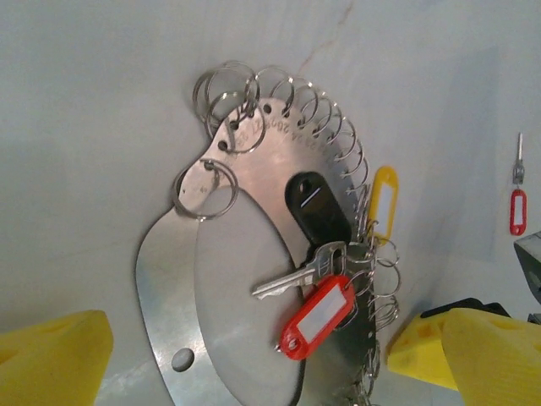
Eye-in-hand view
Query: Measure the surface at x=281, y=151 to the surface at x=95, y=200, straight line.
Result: 0.079 metres
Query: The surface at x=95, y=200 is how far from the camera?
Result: 0.106 metres
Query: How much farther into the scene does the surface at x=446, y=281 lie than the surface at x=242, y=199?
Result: 0.121 metres
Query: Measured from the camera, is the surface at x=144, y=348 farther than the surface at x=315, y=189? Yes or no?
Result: No
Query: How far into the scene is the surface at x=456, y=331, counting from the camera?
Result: 0.087 metres
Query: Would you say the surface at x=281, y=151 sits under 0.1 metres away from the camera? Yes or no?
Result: No
